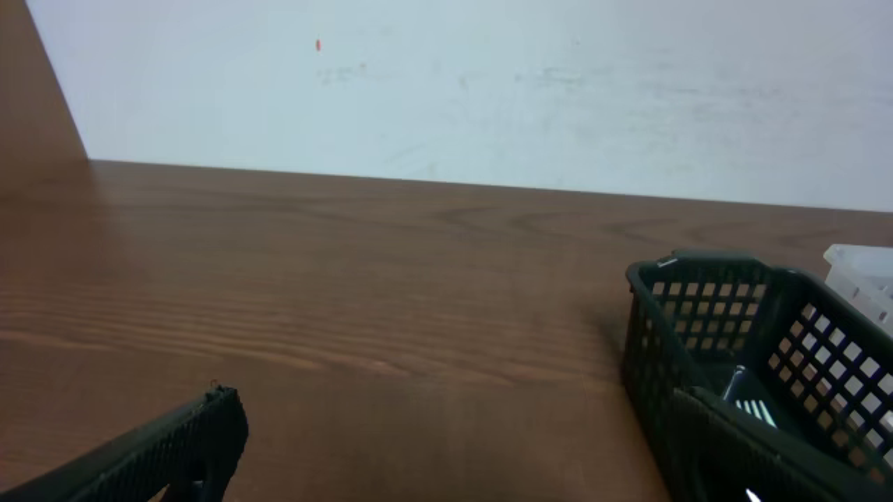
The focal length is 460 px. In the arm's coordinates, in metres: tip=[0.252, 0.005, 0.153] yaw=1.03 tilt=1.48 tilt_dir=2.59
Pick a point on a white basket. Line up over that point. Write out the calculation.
White basket: pixel (860, 276)
Going straight down, the gripper lands: below the picture
Gap right in the picture ≈ 0.276 m
Gap up in the picture ≈ 0.181 m
Picture right, in the arm's axes = (cos(yaw), sin(yaw)) = (cos(1.03), sin(1.03)) = (0.515, 0.857)
Picture up, in the arm's axes = (-sin(yaw), cos(yaw)) = (-0.857, 0.515)
Move = gap right · picture right + gap up · picture up = 0.276 · (0.515, 0.857) + 0.181 · (-0.857, 0.515) = (-0.013, 0.330) m
Goal = tip + move = (0.252, 0.005) + (-0.013, 0.330) = (0.239, 0.335) m
Distance to move = √((-0.013)² + 0.330²) = 0.330 m
Lined up before the move (within 0.02 m)? 0.330 ≥ 0.02, so no
